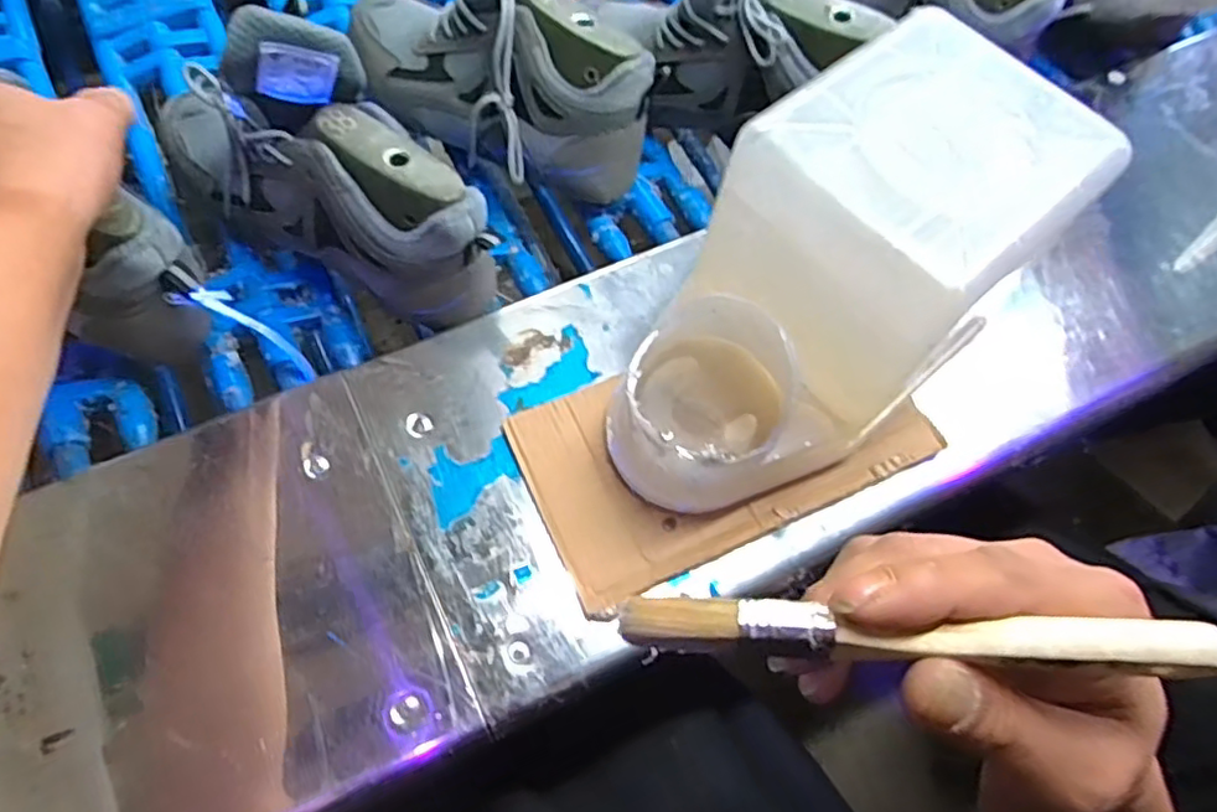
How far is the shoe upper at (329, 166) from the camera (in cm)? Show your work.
Edge pixels: (157, 118), (499, 288)
Actual size ≈ 23.1 cm
Apparent size = sqrt((499 - 157)^2 + (288 - 118)^2) = 382 px
Focal length ≈ 730 px
Distance = focal length * actual size / apparent size = 730 * 23.1 / 382 = 44.1 cm
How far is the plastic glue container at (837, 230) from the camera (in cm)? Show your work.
Edge pixels: (1019, 61), (629, 488)
Actual size ≈ 31.2 cm
Apparent size = sqrt((1019 - 629)^2 + (488 - 61)^2) = 578 px
Distance = focal length * actual size / apparent size = 730 * 31.2 / 578 = 39.4 cm
